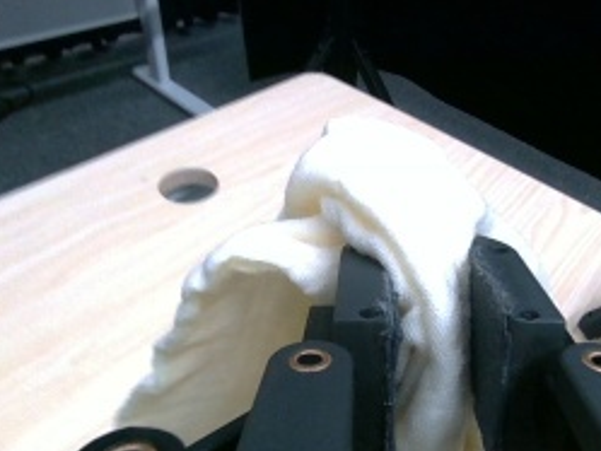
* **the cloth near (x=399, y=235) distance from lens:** 3.7 in
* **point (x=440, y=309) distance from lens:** 3.4 in
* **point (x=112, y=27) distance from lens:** 82.8 in
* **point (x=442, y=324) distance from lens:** 3.4 in
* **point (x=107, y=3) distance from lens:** 67.8 in
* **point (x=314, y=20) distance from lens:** 62.7 in
